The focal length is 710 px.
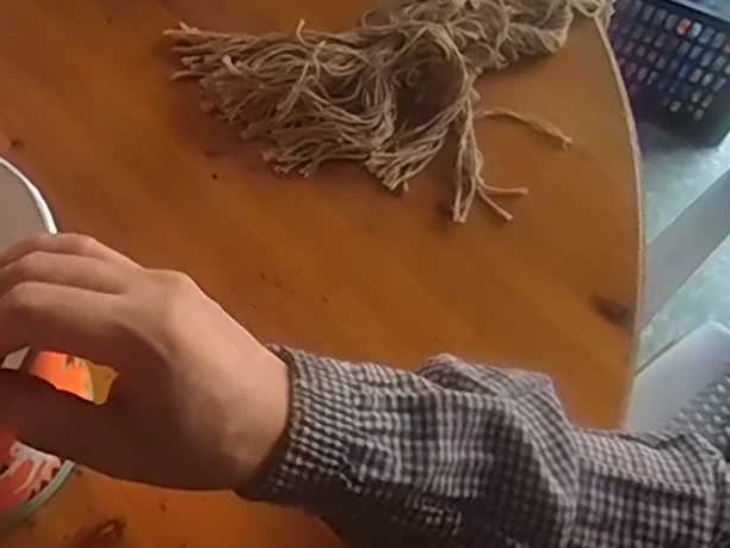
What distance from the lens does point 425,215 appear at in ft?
1.528

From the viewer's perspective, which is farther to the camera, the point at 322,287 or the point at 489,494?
the point at 322,287

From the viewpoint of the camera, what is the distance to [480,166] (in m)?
0.486

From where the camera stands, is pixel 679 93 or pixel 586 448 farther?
pixel 679 93

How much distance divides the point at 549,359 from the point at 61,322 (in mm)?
299

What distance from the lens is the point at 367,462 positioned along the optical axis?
10.58 inches

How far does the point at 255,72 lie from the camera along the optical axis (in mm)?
485

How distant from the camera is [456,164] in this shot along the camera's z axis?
1.591ft

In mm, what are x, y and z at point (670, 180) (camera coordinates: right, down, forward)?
(642, -199, 1540)

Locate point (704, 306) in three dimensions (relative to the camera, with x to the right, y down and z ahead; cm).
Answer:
(61.1, 5.5, 134.2)

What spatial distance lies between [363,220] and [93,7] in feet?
0.964

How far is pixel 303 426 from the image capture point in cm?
26.0

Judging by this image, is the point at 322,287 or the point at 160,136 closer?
the point at 322,287

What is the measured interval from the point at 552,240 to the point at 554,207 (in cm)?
2.5

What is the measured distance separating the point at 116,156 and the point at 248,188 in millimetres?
96

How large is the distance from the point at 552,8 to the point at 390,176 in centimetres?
20.2

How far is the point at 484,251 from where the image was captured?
459 mm

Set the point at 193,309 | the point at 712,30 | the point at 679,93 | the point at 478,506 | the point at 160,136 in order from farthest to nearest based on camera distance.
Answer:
the point at 679,93 > the point at 712,30 > the point at 160,136 > the point at 478,506 > the point at 193,309

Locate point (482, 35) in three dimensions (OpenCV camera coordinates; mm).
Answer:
(86, -175, 520)

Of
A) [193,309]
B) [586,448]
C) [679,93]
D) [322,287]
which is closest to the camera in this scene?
[193,309]

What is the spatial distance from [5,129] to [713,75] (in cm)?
135.9

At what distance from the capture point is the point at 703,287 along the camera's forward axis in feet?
4.457

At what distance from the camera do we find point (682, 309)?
133.2cm
